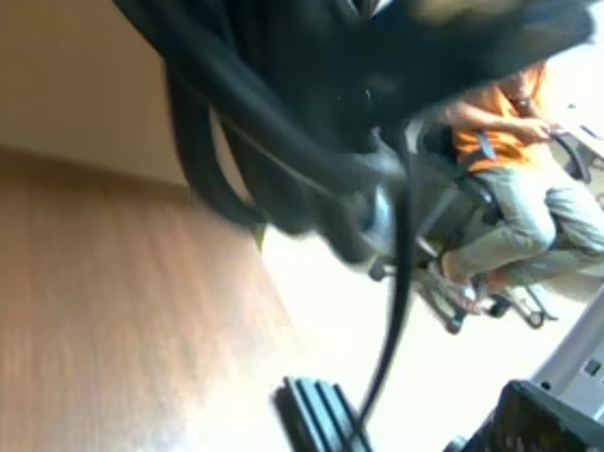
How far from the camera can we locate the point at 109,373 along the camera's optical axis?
0.574m

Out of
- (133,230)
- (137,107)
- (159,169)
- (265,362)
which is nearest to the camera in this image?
(265,362)

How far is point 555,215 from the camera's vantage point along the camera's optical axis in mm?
2373

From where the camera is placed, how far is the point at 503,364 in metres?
2.511

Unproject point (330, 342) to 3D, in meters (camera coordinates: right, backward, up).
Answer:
(0.026, -0.760, -0.121)

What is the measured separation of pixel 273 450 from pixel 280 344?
139 millimetres

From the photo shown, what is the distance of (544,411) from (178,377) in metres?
0.546

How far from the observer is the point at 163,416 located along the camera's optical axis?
1.843 feet

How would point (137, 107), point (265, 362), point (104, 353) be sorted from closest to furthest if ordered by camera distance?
point (104, 353), point (265, 362), point (137, 107)

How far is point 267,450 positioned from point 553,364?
0.841 feet

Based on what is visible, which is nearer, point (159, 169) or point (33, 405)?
point (33, 405)

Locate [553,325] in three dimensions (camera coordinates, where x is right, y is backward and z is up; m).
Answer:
(0.904, -2.743, -0.357)

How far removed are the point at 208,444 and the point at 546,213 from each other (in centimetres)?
196.9

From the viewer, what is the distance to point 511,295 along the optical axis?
2630 millimetres

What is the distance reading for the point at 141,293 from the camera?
68.1 centimetres

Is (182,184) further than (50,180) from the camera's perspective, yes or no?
Yes

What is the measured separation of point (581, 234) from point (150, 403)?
6.740 ft

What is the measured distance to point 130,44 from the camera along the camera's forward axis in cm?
77.9

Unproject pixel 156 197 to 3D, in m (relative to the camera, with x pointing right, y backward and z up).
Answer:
(-0.180, -0.853, 0.035)

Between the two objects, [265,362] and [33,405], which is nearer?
[33,405]

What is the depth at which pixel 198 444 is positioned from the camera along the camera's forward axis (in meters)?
0.555

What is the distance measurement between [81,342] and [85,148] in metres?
0.324

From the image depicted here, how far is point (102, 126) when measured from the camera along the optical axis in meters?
0.827
